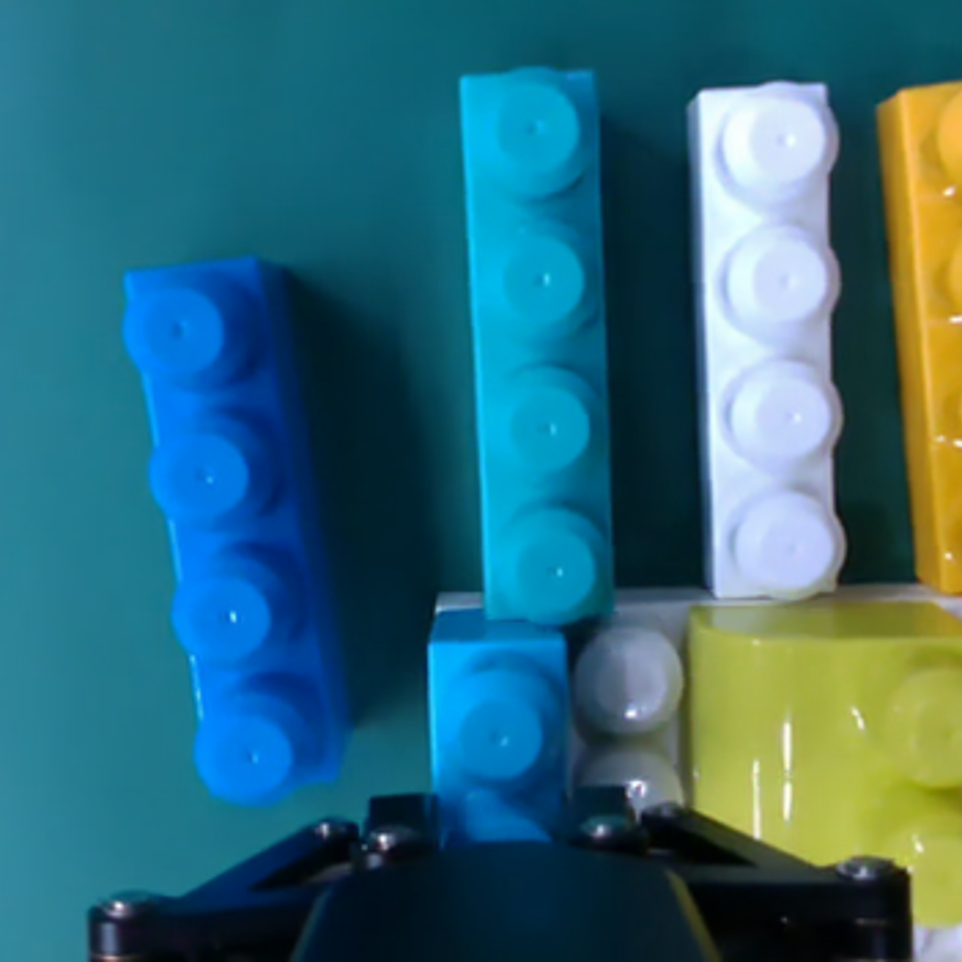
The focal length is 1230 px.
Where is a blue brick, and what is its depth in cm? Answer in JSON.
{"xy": [206, 319], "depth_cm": 26.6}
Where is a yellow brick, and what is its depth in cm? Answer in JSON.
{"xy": [845, 705], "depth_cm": 27.3}
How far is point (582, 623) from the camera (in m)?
0.297
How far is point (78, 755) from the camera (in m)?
0.336
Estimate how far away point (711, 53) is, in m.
0.320
